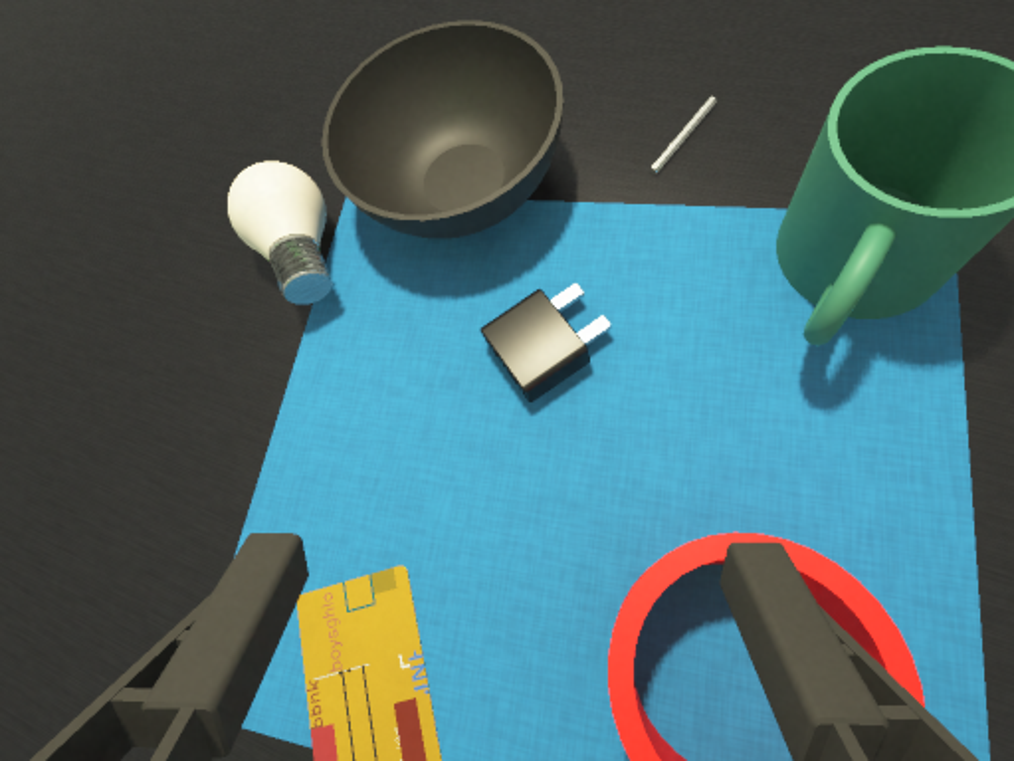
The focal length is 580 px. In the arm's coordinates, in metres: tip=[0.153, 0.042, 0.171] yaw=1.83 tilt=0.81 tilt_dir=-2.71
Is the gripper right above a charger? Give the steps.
Charger: at (541, 341)
Going straight down, the gripper lands at: (578, 576)
Offset right in the picture: about -0.013 m
Offset up in the picture: about 0.101 m
Picture right, in the arm's axes = (cos(yaw), sin(yaw)) = (cos(1.83), sin(1.83)) = (-0.256, 0.967)
Picture up, in the arm's axes = (-sin(yaw), cos(yaw)) = (-0.967, -0.256)
Move = offset right * picture right + offset up * picture up = -0.013 * (-0.256, 0.967) + 0.101 * (-0.967, -0.256) = (-0.094, -0.038) m
Goal = tip + move = (0.153, 0.042) + (-0.094, -0.038) = (0.059, 0.004) m
Distance to move = sqrt((-0.094)^2 + (-0.038)^2) = 0.101 m
Lined up (within 0.02 m)? 0.101 >= 0.02, so no
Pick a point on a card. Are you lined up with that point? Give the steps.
Card: at (367, 672)
Going straight down, the gripper lands at: (578, 576)
Offset right in the picture: about -0.092 m
Offset up in the picture: about -0.041 m
Picture right, in the arm's axes = (cos(yaw), sin(yaw)) = (cos(1.83), sin(1.83)) = (-0.256, 0.967)
Picture up, in the arm's axes = (-sin(yaw), cos(yaw)) = (-0.967, -0.256)
Move = offset right * picture right + offset up * picture up = -0.092 * (-0.256, 0.967) + (-0.041) * (-0.967, -0.256) = (0.063, -0.078) m
Goal = tip + move = (0.153, 0.042) + (0.063, -0.078) = (0.216, -0.036) m
Distance to move = sqrt(0.063^2 + (-0.078)^2) = 0.100 m
Lined up (within 0.02 m)? 0.100 >= 0.02, so no
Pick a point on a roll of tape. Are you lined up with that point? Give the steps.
Roll of tape: at (822, 585)
Going straight down, the gripper lands at: (578, 576)
Offset right in the picture: about 0.082 m
Offset up in the picture: about -0.003 m
Picture right, in the arm's axes = (cos(yaw), sin(yaw)) = (cos(1.83), sin(1.83)) = (-0.256, 0.967)
Picture up, in the arm's axes = (-sin(yaw), cos(yaw)) = (-0.967, -0.256)
Move = offset right * picture right + offset up * picture up = 0.082 * (-0.256, 0.967) + (-0.003) * (-0.967, -0.256) = (-0.018, 0.080) m
Goal = tip + move = (0.153, 0.042) + (-0.018, 0.080) = (0.135, 0.122) m
Distance to move = sqrt((-0.018)^2 + 0.080^2) = 0.082 m
Lined up (within 0.02 m)? 0.082 >= 0.02, so no
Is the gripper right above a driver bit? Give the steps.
Driver bit: at (682, 135)
Going straight down, the gripper lands at: (578, 576)
Offset right in the picture: about 0.061 m
Offset up in the picture: about 0.222 m
Picture right, in the arm's axes = (cos(yaw), sin(yaw)) = (cos(1.83), sin(1.83)) = (-0.256, 0.967)
Picture up, in the arm's axes = (-sin(yaw), cos(yaw)) = (-0.967, -0.256)
Move = offset right * picture right + offset up * picture up = 0.061 * (-0.256, 0.967) + 0.222 * (-0.967, -0.256) = (-0.230, 0.002) m
Goal = tip + move = (0.153, 0.042) + (-0.230, 0.002) = (-0.077, 0.044) m
Distance to move = sqrt((-0.230)^2 + 0.002^2) = 0.230 m
Lined up (within 0.02 m)? 0.230 >= 0.02, so no
